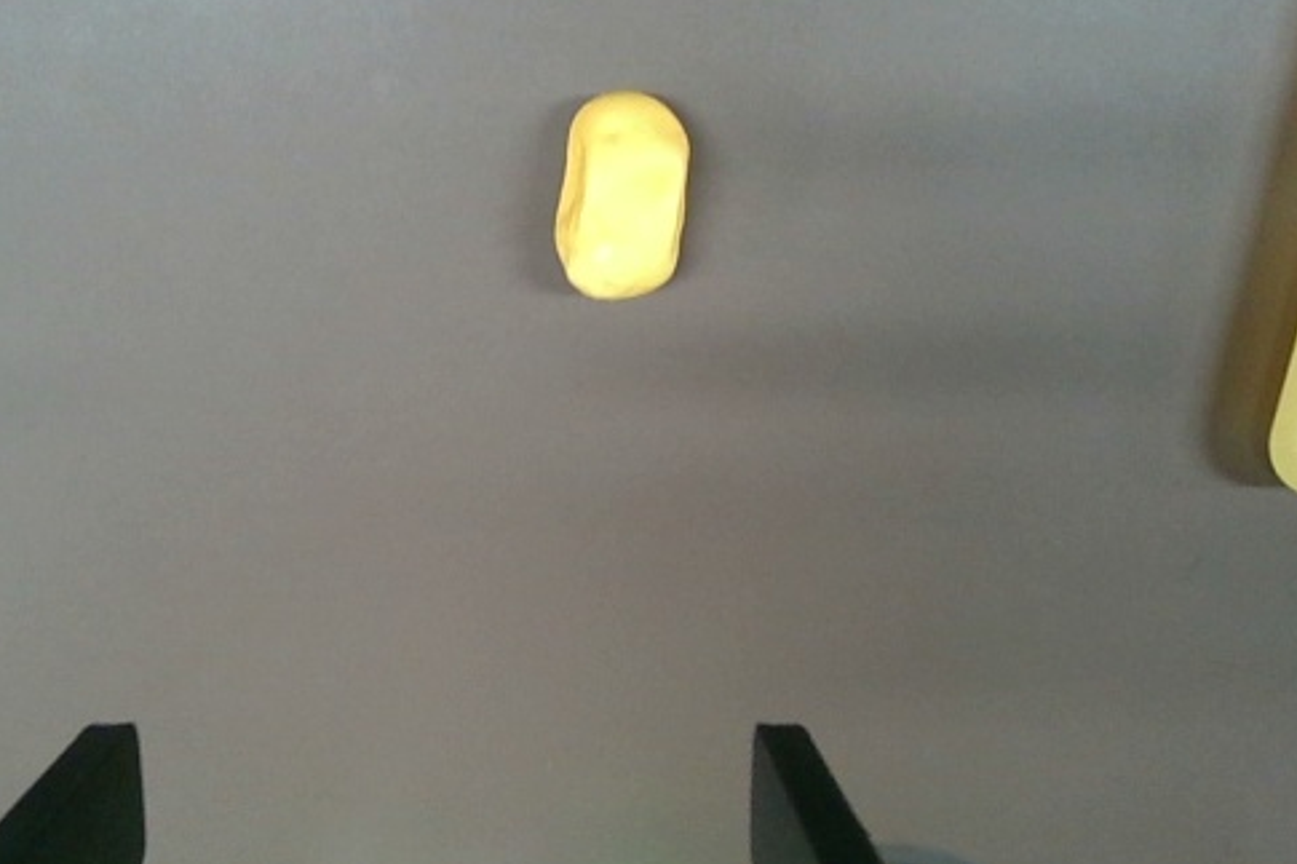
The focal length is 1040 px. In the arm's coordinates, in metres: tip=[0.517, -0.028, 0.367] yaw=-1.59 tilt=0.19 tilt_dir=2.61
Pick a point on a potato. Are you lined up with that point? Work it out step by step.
Potato: pixel (627, 193)
Spot straight below the gripper: (559, 342)
Offset right in the image: about 0.033 m
Offset up in the image: about 0.076 m
Image right, in the arm's axes = (cos(yaw), sin(yaw)) = (cos(-1.59), sin(-1.59)) = (-0.019, -1.000)
Image up, in the arm's axes = (-sin(yaw), cos(yaw)) = (1.000, -0.019)
Move = offset right * image right + offset up * image up = 0.033 * (-0.019, -1.000) + 0.076 * (1.000, -0.019) = (0.075, -0.034) m
New position = tip + move = (0.517, -0.028) + (0.075, -0.034) = (0.592, -0.062) m
Distance to move = sqrt(0.075^2 + (-0.034)^2) = 0.082 m
Lined up (within 0.02 m)? 0.082 >= 0.02, so no
